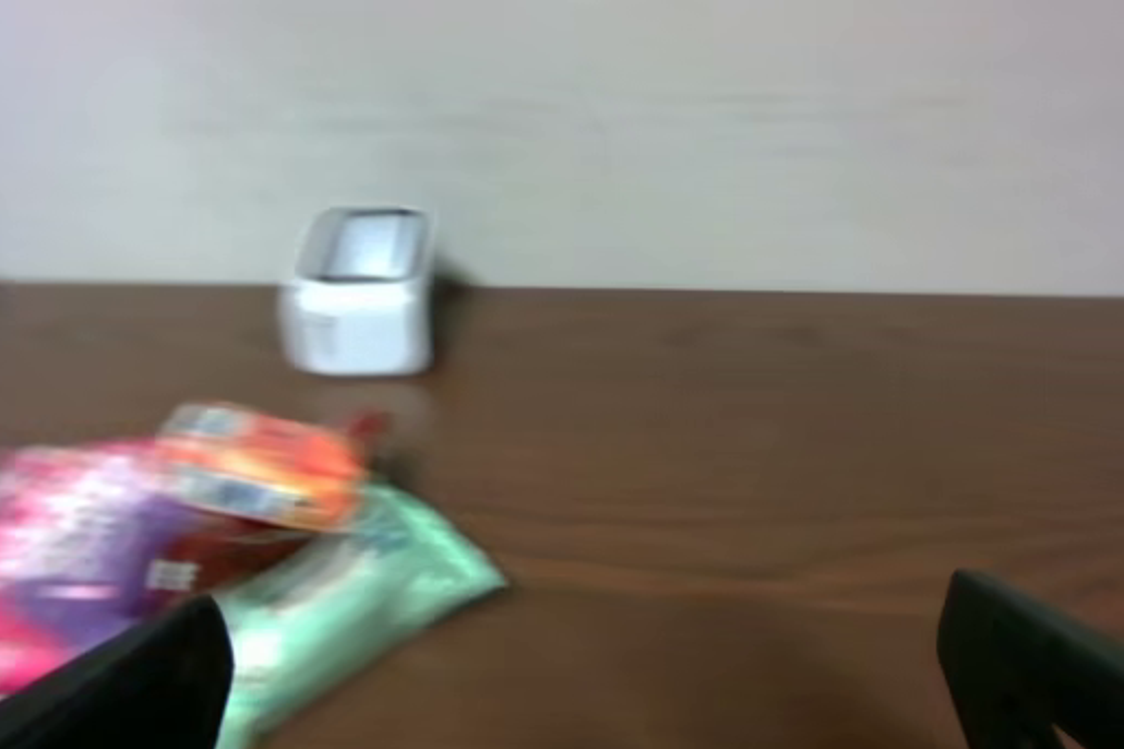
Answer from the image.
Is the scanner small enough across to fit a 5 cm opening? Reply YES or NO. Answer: NO
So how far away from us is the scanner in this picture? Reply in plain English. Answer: From where the picture was taken, the scanner is about 46.4 cm away.
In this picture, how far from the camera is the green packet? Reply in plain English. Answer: Along the camera's viewing axis, the green packet is 27.2 cm out.
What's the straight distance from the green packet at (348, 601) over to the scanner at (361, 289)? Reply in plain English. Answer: The scanner lies at a distance from the green packet of about 24.7 cm.
